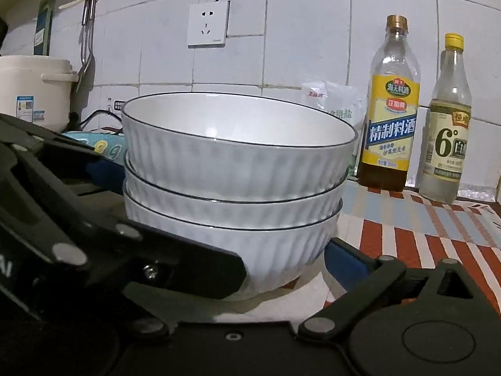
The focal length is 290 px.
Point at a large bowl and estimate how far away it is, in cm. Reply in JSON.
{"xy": [231, 147], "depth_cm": 8.8}
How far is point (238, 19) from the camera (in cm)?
49.4
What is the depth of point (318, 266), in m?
0.184
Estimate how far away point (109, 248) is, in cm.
7.0
